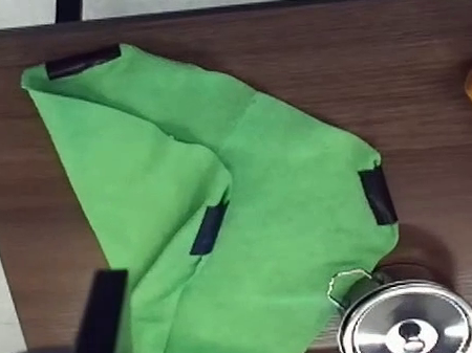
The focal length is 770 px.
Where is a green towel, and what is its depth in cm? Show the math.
Location: (177, 142)
Edge pixels: (100, 242), (365, 143)
Size in pixels = √((365 − 100)² + (242 − 143)²) = 283 px
Actual size ≈ 20.0 cm
Distance from the camera = focal length × actual size / size in pixels = 770 × 20.0 / 283 = 54.4 cm
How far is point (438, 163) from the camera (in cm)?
51.7
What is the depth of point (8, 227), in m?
0.568
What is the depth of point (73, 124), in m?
0.506
